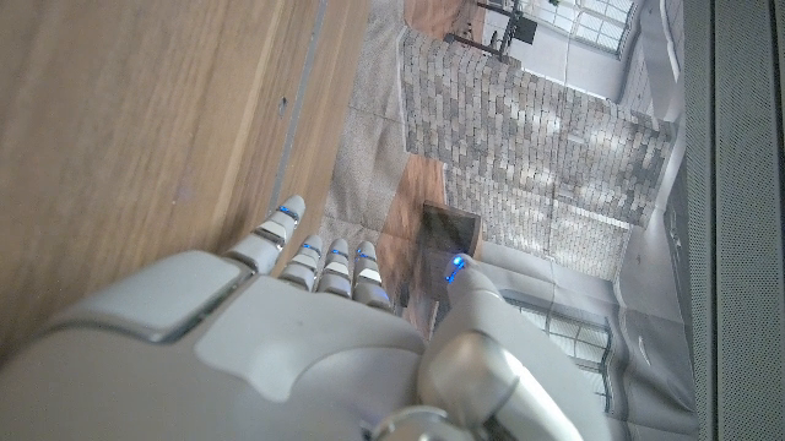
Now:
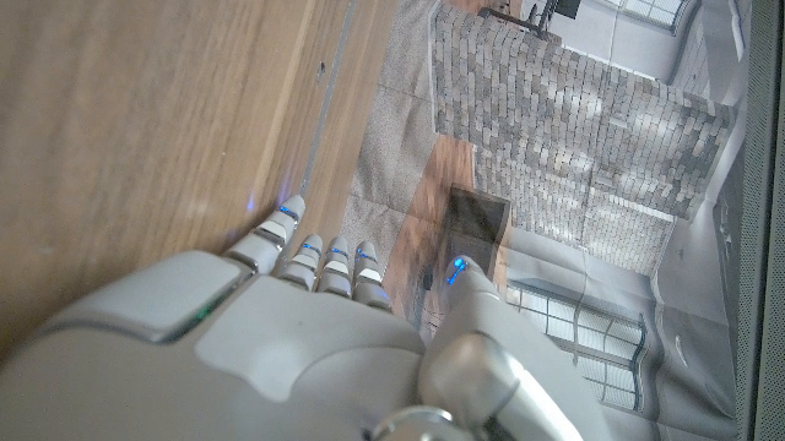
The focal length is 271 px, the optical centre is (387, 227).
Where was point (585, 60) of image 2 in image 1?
[543, 82]
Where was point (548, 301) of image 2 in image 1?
[521, 311]
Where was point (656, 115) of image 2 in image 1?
[609, 131]
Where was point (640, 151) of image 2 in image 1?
[597, 164]
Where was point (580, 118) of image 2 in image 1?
[541, 135]
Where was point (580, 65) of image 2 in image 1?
[539, 86]
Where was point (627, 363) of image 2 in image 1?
[596, 366]
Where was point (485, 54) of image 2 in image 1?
[451, 77]
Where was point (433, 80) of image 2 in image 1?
[403, 102]
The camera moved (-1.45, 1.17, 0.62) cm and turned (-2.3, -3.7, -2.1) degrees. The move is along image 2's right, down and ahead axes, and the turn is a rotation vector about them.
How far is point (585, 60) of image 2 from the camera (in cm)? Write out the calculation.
Same point in image 1: (543, 82)
Lens distortion: small, but non-square pixels can throw off triangulation
Estimated depth ~ 61.4 cm
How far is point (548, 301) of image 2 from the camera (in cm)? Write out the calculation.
Same point in image 1: (521, 311)
Lens distortion: small
With the camera's turn undone = (521, 311) rotated by (2.3, 3.7, 2.1) degrees = (539, 307)
Shift in x = 539 - 548 = -9 px, too small to triangulate
Estimated depth ~ 53.5 cm
